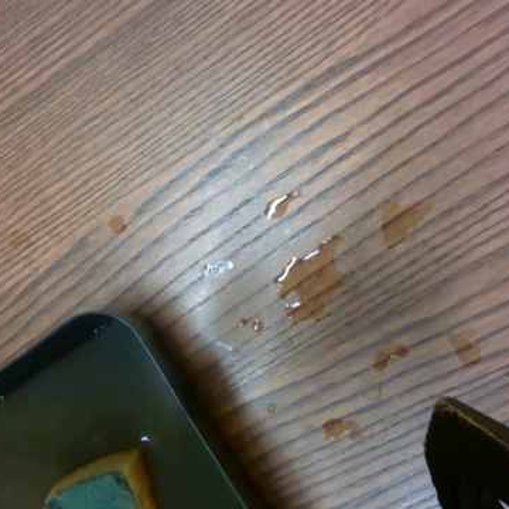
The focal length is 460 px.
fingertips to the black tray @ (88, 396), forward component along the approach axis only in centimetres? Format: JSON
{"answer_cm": 12.7}
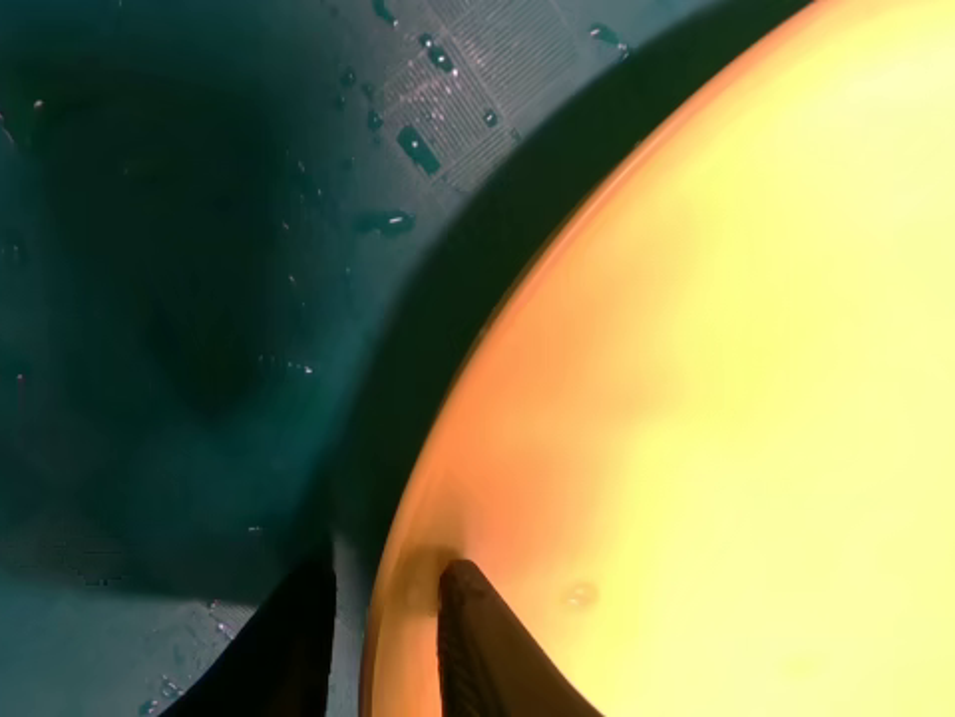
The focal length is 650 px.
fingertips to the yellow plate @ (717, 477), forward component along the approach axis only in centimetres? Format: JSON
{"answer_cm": 1.0}
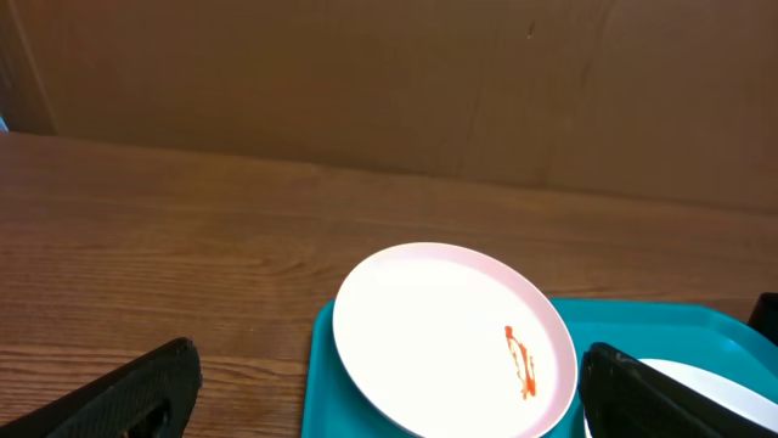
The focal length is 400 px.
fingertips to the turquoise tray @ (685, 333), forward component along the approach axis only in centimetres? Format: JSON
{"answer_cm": 21.6}
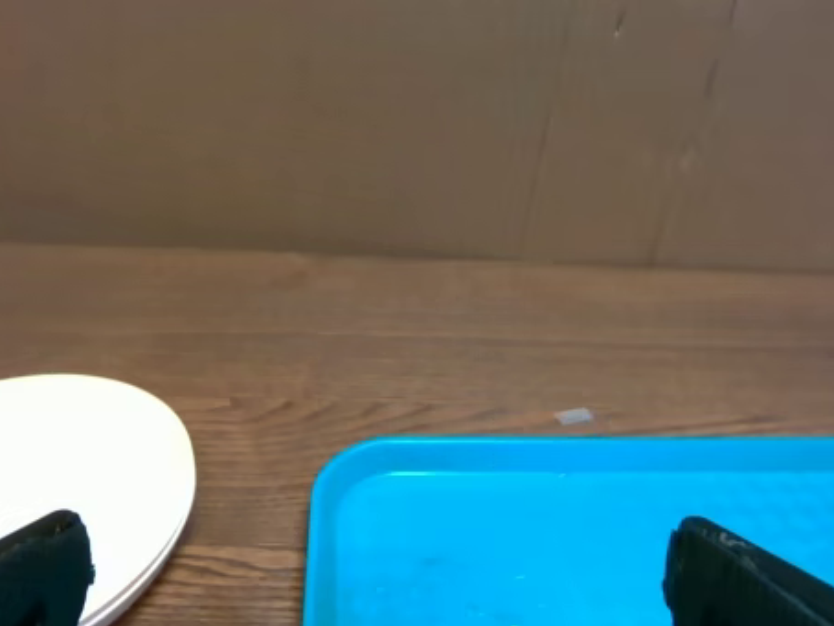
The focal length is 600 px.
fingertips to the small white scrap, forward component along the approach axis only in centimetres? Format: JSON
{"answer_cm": 26.5}
